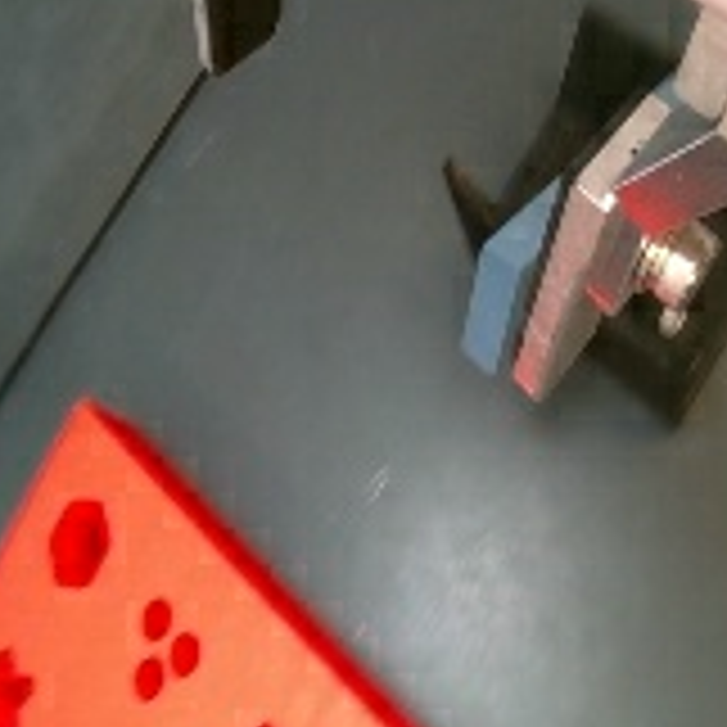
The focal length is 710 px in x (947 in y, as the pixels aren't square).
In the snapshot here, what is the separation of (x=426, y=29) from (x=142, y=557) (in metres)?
0.277

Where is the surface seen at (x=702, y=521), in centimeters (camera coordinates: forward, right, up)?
(32.0, 14.9, -5.2)

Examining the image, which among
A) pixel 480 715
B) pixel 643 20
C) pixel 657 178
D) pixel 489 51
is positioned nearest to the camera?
pixel 657 178

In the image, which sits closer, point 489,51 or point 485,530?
point 485,530

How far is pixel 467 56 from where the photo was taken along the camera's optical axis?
1.340 feet

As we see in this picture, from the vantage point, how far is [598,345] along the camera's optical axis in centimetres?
32.5

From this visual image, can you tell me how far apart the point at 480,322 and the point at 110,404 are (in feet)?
0.871

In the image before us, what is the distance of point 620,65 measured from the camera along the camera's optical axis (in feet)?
1.141

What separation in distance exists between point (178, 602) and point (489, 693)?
0.485 feet

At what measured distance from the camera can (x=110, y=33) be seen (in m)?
0.436

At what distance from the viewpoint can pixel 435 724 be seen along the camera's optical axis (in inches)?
13.22

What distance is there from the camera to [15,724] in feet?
1.154

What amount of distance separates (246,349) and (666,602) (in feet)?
0.778

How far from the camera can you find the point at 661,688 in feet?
1.021

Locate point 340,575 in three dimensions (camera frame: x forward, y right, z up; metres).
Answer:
(0.365, -0.012, -0.081)

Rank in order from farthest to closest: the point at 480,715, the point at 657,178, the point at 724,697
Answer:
the point at 480,715, the point at 724,697, the point at 657,178

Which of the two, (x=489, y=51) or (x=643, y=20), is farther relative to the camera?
(x=489, y=51)

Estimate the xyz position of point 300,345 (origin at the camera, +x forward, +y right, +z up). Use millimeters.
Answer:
(401, -36, 8)

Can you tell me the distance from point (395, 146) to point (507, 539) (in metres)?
0.178

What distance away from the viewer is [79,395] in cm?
44.2

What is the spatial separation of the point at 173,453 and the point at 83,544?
0.062 metres

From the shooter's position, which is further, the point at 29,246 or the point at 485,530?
the point at 29,246

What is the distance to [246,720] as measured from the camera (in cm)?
31.1
